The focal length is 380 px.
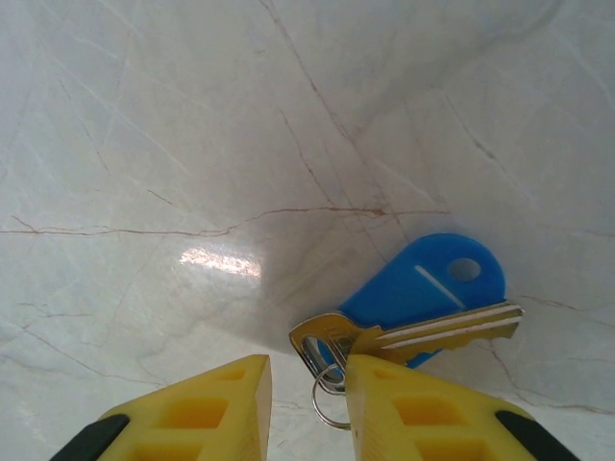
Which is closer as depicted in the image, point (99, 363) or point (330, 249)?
point (330, 249)

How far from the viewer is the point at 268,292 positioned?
0.10 metres

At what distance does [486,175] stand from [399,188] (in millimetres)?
17

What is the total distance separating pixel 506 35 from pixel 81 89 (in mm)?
89

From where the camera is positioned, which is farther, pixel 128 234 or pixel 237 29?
pixel 128 234

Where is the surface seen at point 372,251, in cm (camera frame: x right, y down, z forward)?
(1.5, 0.4, 8.4)

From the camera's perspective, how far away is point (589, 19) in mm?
60

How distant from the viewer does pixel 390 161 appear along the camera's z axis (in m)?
0.08

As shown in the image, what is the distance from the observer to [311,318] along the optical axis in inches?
3.67

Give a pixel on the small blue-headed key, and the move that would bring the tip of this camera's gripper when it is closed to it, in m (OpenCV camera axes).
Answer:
(423, 288), offset (0.025, -0.023, -0.010)

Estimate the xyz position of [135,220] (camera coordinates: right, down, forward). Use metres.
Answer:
(-0.043, -0.003, 0.096)

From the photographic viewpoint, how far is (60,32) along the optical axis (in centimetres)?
8.2

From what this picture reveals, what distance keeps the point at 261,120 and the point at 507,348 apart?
74mm

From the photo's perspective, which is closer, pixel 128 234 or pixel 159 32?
pixel 159 32

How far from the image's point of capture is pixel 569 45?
0.06 meters

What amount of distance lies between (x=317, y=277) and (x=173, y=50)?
0.06m

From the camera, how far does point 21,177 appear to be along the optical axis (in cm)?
10.0

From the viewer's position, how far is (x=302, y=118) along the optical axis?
3.03 inches
